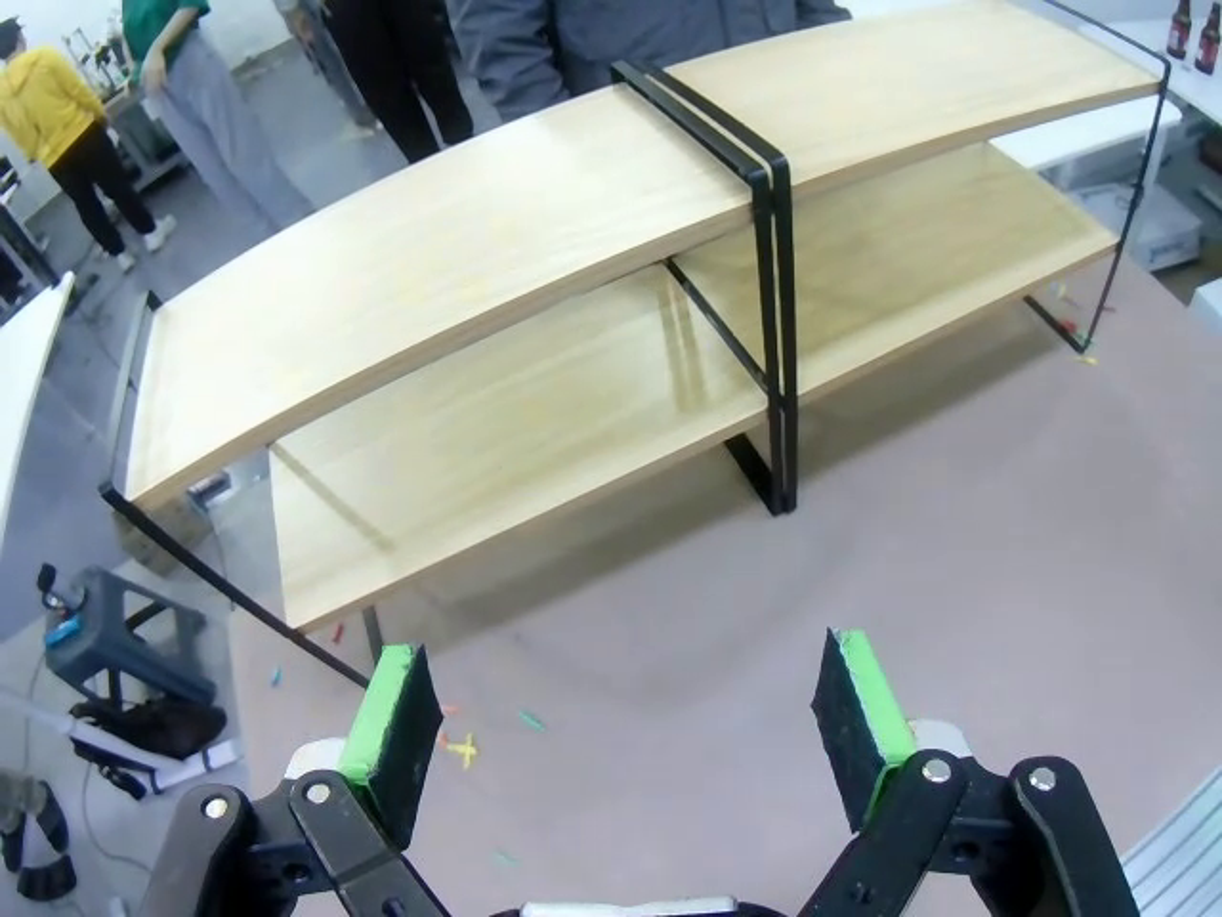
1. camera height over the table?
Roughly 22 in.
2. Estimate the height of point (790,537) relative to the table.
Roughly 0 in.
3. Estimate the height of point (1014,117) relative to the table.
Roughly 13 in.
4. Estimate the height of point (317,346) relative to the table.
Roughly 13 in.
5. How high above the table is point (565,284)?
Roughly 13 in.
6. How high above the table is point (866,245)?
Roughly 6 in.
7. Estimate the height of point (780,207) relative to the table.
Roughly 13 in.
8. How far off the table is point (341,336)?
Roughly 13 in.
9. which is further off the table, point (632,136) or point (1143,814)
Point (632,136).
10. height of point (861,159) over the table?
Roughly 13 in.
